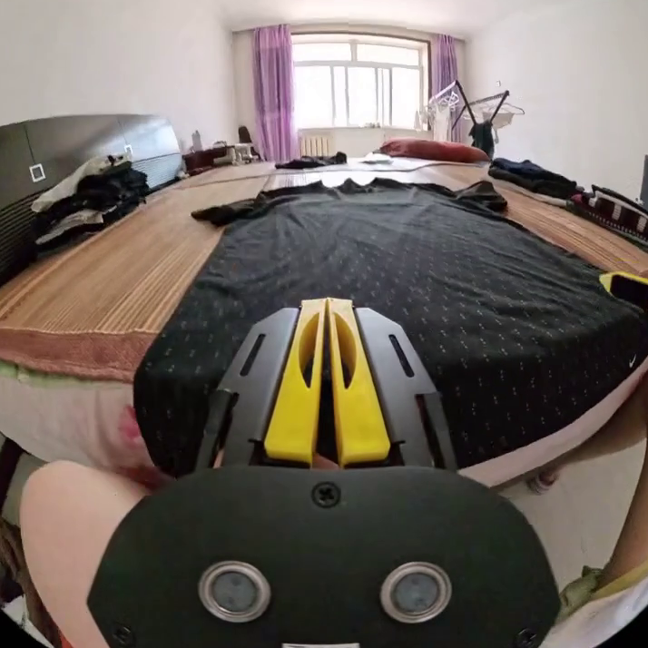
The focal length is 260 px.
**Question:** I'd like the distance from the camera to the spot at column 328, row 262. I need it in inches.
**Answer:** I'd say 11.8 inches.

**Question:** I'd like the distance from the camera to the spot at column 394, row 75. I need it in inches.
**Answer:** I'd say 100.6 inches.

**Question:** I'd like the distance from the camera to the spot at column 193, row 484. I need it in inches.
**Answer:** I'd say 1.9 inches.

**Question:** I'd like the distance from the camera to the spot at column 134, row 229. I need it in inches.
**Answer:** I'd say 19.5 inches.

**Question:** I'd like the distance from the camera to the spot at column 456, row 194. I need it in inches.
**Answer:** I'd say 22.6 inches.

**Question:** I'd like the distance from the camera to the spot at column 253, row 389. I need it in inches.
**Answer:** I'd say 3.1 inches.

